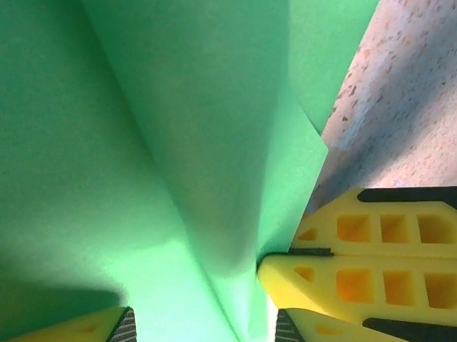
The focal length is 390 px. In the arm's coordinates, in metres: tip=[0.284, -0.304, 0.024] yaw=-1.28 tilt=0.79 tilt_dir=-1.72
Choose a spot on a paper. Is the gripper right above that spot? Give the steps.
Paper: at (80, 143)
Going straight down, the gripper lands at: (167, 286)
Offset right in the picture ~ -0.012 m
Offset up in the picture ~ 0.054 m
Picture right, in the arm's axes = (cos(yaw), sin(yaw)) = (cos(-1.28), sin(-1.28)) = (0.287, -0.958)
Picture up, in the arm's axes = (-sin(yaw), cos(yaw)) = (0.958, 0.287)
Move = offset right * picture right + offset up * picture up = -0.012 * (0.287, -0.958) + 0.054 * (0.958, 0.287) = (0.048, 0.027) m
Target = tip + move = (0.284, -0.304) + (0.048, 0.027) = (0.332, -0.277) m
Distance to move = sqrt(0.048**2 + 0.027**2) = 0.055 m
Lined up (within 0.02 m)? 0.055 >= 0.02, so no
